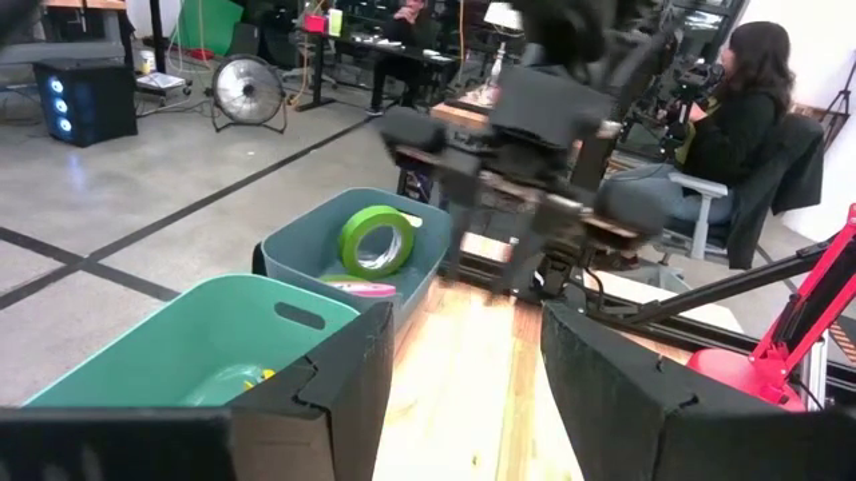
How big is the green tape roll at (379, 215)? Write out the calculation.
Real size ≈ 11.8 cm
Edges: (346, 271), (402, 215)
Apparent size = √((402 − 346)² + (271 − 215)²) = 79 px
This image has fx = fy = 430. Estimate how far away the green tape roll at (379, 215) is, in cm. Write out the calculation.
Distance from the camera = focal length × real size / apparent size = 430 × 11.8 / 79 = 64.2 cm
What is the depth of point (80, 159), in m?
2.612
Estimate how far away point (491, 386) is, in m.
0.544
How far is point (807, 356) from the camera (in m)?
0.590
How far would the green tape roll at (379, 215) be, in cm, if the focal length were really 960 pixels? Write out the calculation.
Distance from the camera = focal length × real size / apparent size = 960 × 11.8 / 79 = 143.4 cm
